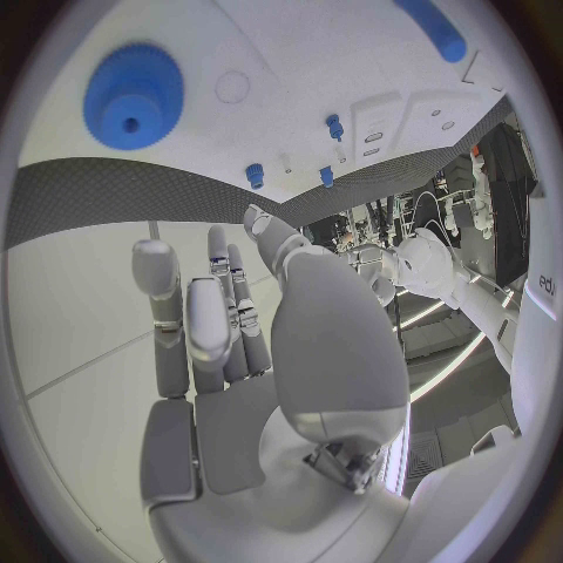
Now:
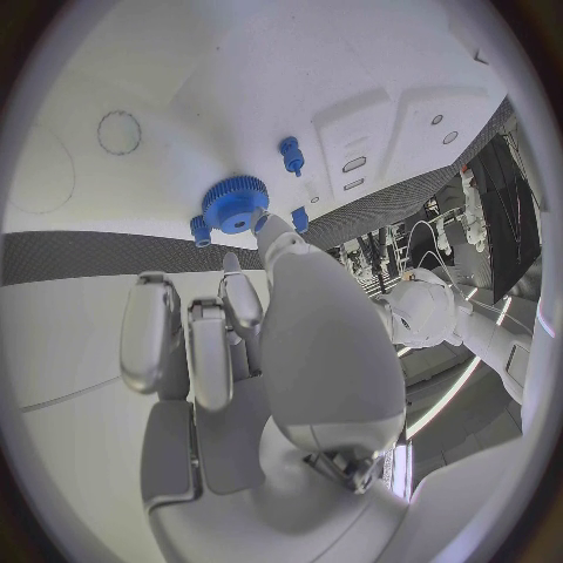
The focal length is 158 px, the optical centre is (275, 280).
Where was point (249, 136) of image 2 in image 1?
[311, 111]
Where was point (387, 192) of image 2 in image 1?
[397, 162]
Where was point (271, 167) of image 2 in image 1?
[319, 133]
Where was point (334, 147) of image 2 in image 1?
[362, 124]
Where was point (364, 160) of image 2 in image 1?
[381, 135]
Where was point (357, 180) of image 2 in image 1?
[374, 148]
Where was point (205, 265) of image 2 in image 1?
[237, 216]
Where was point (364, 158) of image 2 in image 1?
[381, 134]
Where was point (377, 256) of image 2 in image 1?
[384, 223]
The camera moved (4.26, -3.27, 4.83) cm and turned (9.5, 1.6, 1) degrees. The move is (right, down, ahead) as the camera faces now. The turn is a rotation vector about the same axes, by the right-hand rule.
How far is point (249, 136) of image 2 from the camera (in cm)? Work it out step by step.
Match in image 1: (311, 111)
Lens distortion: too large to triangulate
Depth by eye ≈ 8.0 cm
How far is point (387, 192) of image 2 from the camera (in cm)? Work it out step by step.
Match in image 1: (397, 162)
Lens distortion: too large to triangulate
Depth by eye ≈ 21.6 cm
